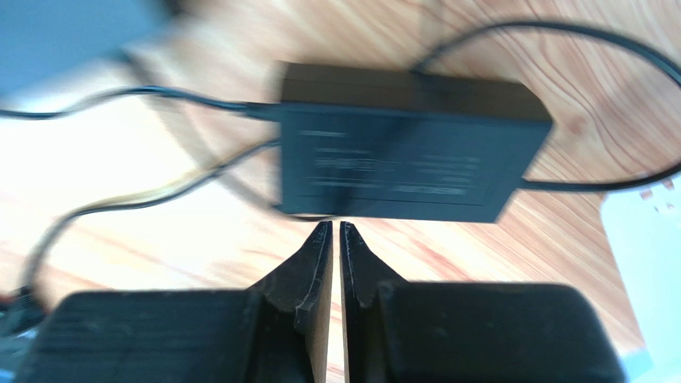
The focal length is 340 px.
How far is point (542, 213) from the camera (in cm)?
20.6
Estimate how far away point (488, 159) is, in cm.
13.4
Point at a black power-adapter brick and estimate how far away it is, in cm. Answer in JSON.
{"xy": [410, 147], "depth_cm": 13.1}
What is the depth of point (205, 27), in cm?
14.4
